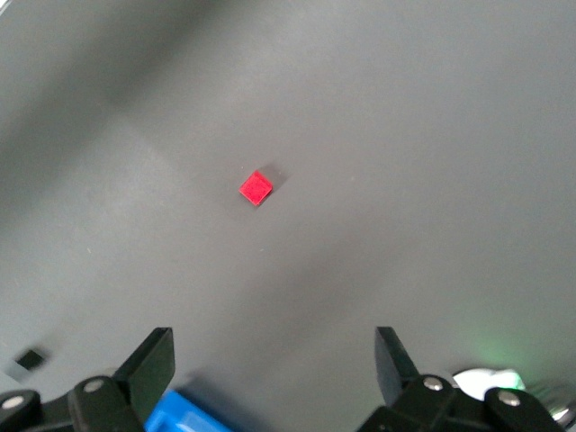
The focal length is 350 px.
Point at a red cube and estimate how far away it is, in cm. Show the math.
Position in the image: (256, 188)
Edge pixels: (246, 198), (266, 177)
Size in the image = sqrt((266 - 246)**2 + (198 - 177)**2) = 29 px
Actual size ~ 4.5 cm
Depth = focal length * actual size / size in the image = 350 * 4.5 / 29 = 54.3 cm
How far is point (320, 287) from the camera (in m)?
0.606
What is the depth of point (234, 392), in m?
0.668
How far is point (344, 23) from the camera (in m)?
0.488
